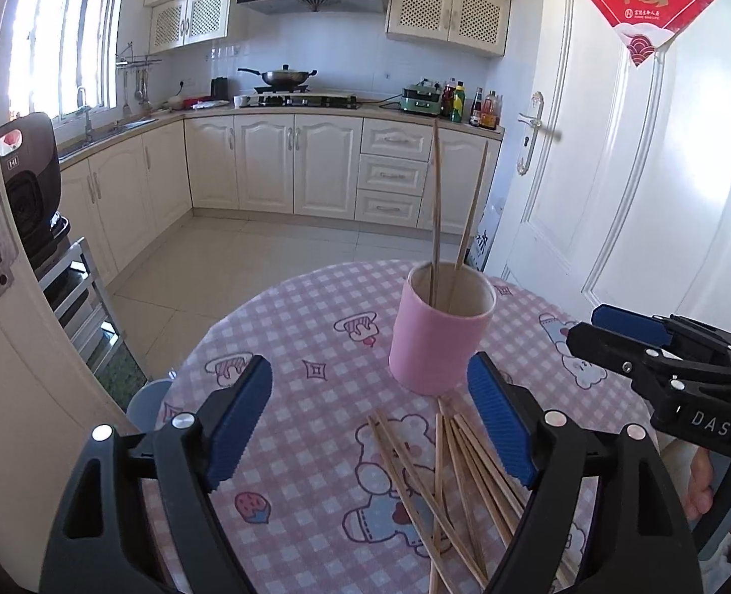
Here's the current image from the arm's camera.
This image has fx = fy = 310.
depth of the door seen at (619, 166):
39.9 centimetres
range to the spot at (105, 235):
113.3 centimetres
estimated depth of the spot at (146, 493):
17.2 centimetres
